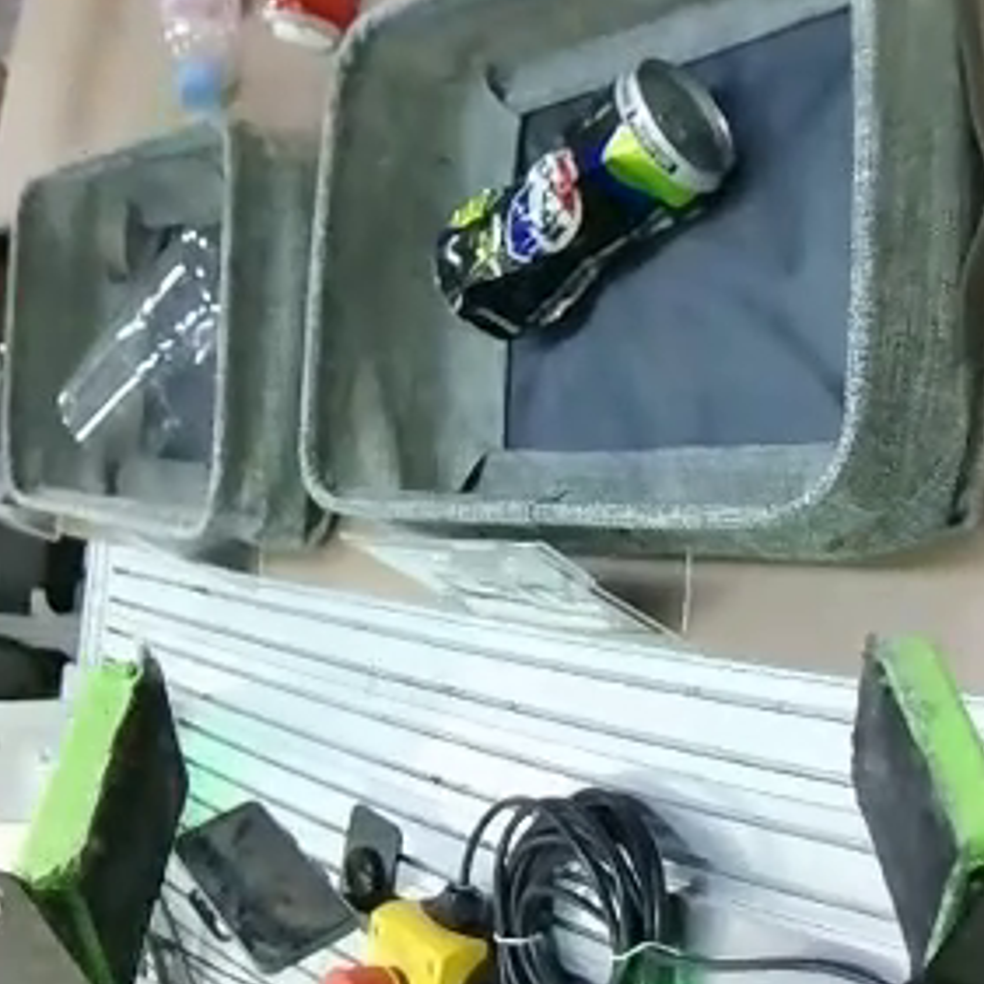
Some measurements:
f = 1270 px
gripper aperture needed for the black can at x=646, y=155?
roughly 5.0 centimetres
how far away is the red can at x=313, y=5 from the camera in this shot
roughly 72.2 centimetres
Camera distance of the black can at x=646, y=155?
roughly 46.3 centimetres
